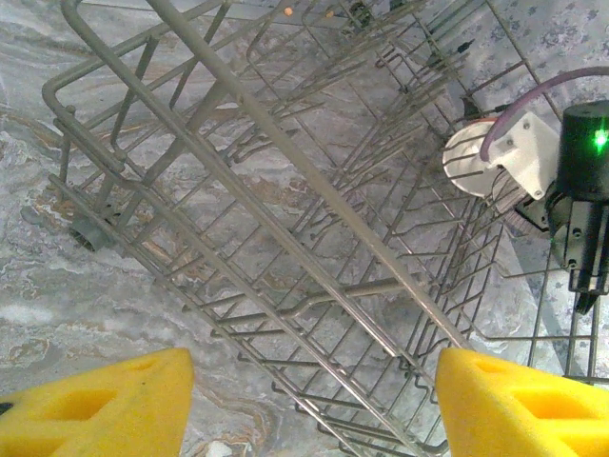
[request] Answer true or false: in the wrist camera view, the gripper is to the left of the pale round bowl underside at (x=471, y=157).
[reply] true
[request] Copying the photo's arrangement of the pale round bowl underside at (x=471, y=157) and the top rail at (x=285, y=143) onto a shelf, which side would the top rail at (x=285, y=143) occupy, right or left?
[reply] left
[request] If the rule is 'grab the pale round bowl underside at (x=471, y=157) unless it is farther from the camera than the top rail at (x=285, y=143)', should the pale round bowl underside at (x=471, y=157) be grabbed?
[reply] no
